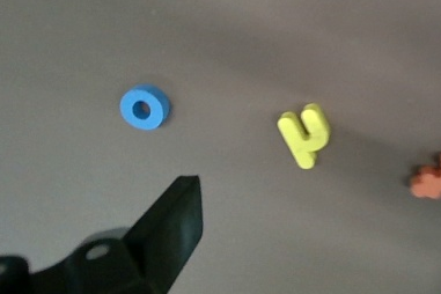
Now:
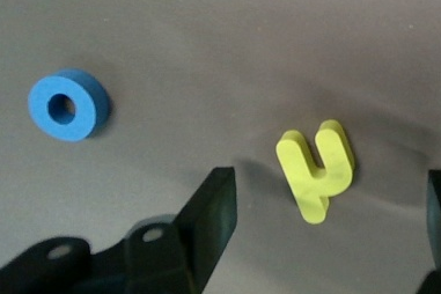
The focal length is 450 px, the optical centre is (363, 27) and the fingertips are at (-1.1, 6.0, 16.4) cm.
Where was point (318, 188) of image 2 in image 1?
[306, 146]
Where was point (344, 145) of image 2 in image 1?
[321, 118]
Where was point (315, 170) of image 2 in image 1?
[304, 135]
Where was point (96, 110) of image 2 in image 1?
[163, 109]
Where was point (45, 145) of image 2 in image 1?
[132, 133]
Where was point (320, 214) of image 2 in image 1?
[309, 162]
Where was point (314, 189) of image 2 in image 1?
[304, 147]
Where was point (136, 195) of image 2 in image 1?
[191, 160]
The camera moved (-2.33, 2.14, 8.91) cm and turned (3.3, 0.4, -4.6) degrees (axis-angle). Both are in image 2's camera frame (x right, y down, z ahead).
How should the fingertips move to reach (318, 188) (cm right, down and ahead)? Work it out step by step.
Match in image 1: (306, 146)
Lens distortion: small
Corrected for the turn = (306, 146) rotated by (-3.3, -0.4, 4.6) degrees = (291, 169)
Parallax in x = 291 - 318 = -27 px
Pixels from centre = 291 - 363 = -72 px
Depth = (focal length * move right - pixels from centre * move ahead) / parallax = (450 * (-2.33) - (-72) * 8.91) / (-27) = (-1048.5 - (-641.52)) / (-27) = -406.98 / (-27) = 15.1 cm
Right of the camera = (x - centre x) * depth / focal length = (318 - 363) * 15.1 / 450 = -1.5 cm
Down from the camera = (y - centre y) * depth / focal length = (188 - 27) * 15.1 / 450 = 5.4 cm
From the fingertips = (right, down, depth) - fingertips = (-1.5, 5.4, 15.1) - (-1.1, 6.0, 16.4) = (-0.4, -0.6, -1.3) cm
If I closed now, would that point be between the fingertips? yes
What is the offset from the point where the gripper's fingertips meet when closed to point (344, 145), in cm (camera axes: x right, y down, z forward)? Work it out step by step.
Match in image 1: (321, 118)
Lens distortion: small
Corrected for the turn = (321, 118) rotated by (-3.3, -0.4, 4.6) degrees = (309, 142)
Parallax in x = 309 - 344 = -35 px
Pixels from centre = 309 - 363 = -54 px
Depth = (focal length * move right - pixels from centre * move ahead) / parallax = (450 * (-2.33) - (-54) * 8.91) / (-35) = (-1048.5 - (-481.14)) / (-35) = -567.36 / (-35) = 16.2 cm
Right of the camera = (x - centre x) * depth / focal length = (344 - 363) * 16.2 / 450 = -0.7 cm
Down from the camera = (y - centre y) * depth / focal length = (145 - 27) * 16.2 / 450 = 4.2 cm
From the fingertips = (right, down, depth) - fingertips = (-0.7, 4.2, 16.2) - (-1.1, 6.0, 16.4) = (0.4, -1.8, -0.2) cm
If I closed now, would that point be between the fingertips? maybe
